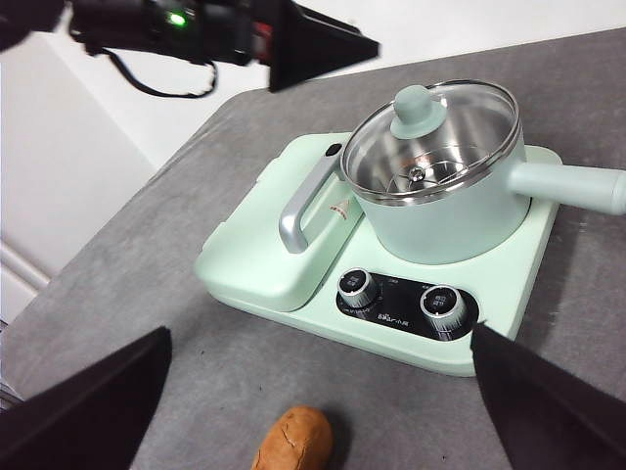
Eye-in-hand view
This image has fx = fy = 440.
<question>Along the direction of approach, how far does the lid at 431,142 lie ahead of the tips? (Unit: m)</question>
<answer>0.287</answer>
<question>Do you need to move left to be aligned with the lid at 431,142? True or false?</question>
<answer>false</answer>
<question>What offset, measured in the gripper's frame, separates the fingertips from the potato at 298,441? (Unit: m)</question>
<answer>left: 0.018, then down: 0.211, then forward: 0.166</answer>
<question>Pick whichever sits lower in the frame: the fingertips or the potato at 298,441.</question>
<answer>the potato at 298,441</answer>
